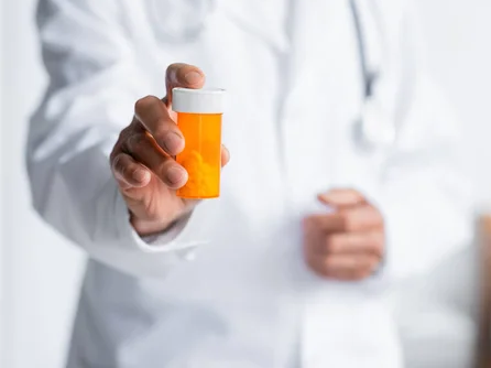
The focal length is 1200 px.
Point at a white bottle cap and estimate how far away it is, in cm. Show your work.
Location: (198, 100)
Endpoints: (172, 99), (225, 101)
Size in pixels = sqrt((225 - 172)**2 + (101 - 99)**2) = 53 px
True size ~ 3.7 cm
Depth = focal length * true size / size in pixels = 1200 * 3.7 / 53 = 83.8 cm
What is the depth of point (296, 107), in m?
1.16
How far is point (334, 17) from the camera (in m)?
1.23
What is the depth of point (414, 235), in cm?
125.0
